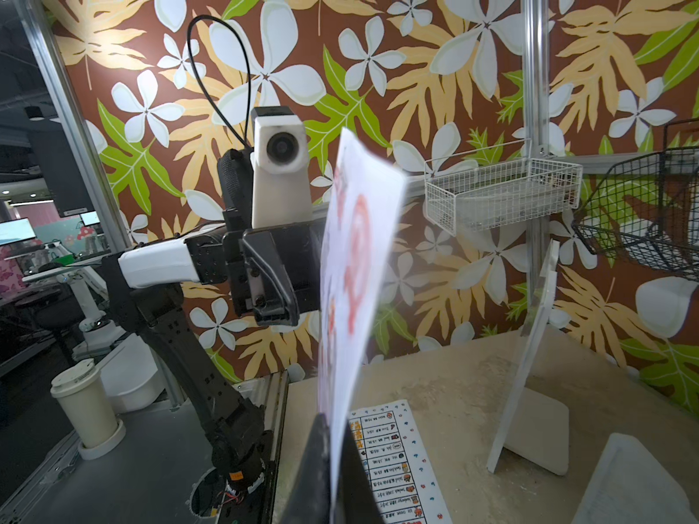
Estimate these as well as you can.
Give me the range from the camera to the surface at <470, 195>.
It's 64.4 centimetres away.
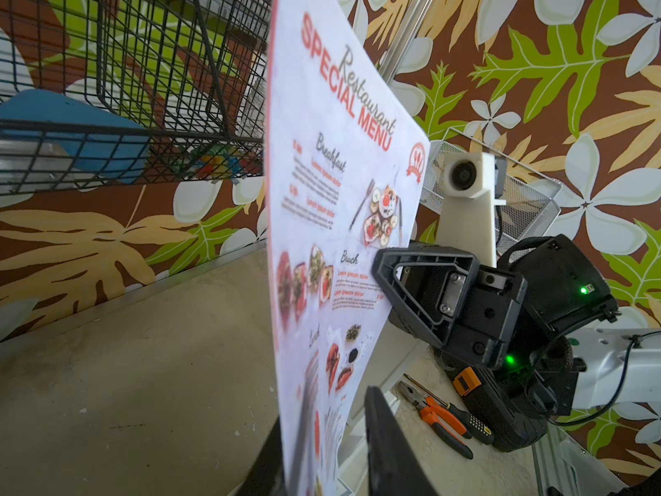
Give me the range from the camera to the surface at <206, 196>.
It's 45.8 centimetres away.
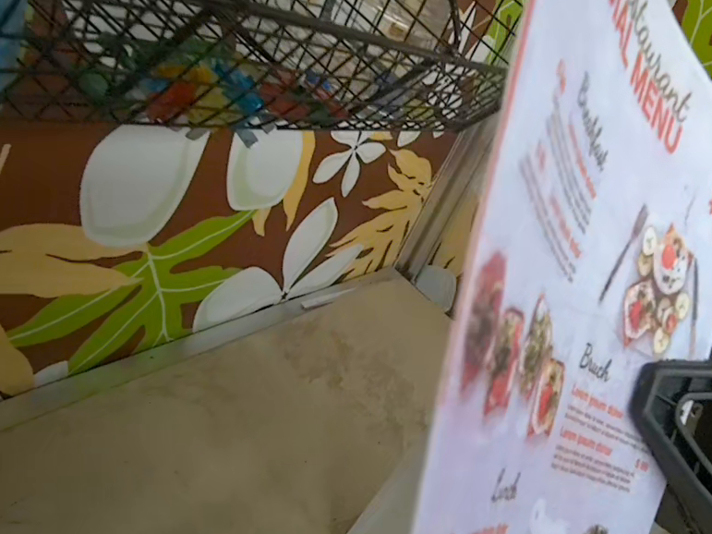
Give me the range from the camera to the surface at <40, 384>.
It's 49.7 centimetres away.
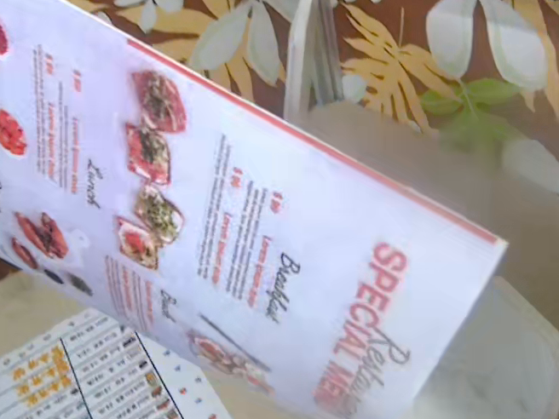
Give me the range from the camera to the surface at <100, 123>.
It's 17.8 centimetres away.
